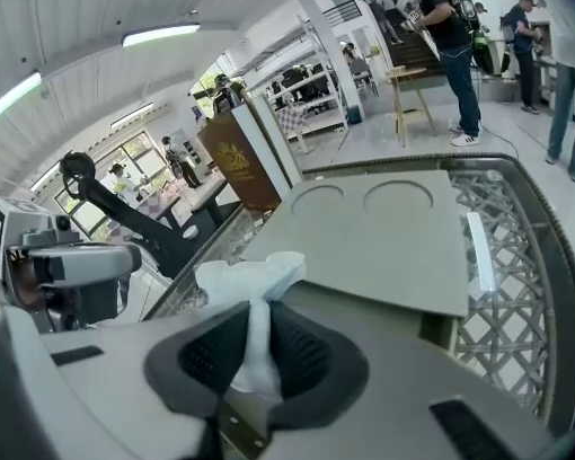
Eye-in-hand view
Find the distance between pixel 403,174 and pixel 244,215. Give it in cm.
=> 35.3cm
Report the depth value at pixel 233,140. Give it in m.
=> 0.271m
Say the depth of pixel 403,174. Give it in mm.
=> 203mm
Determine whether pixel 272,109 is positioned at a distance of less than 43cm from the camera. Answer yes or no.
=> Yes
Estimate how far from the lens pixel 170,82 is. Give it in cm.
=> 262.4cm
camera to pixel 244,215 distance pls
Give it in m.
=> 0.429m
